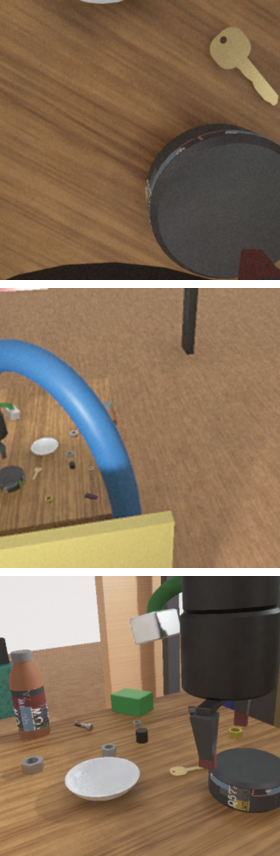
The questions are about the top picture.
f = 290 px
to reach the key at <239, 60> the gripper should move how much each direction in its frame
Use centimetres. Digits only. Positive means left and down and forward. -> -6.9, -7.2, +8.0
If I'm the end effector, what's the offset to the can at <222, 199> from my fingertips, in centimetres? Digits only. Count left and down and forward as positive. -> -5.5, -0.2, +5.0
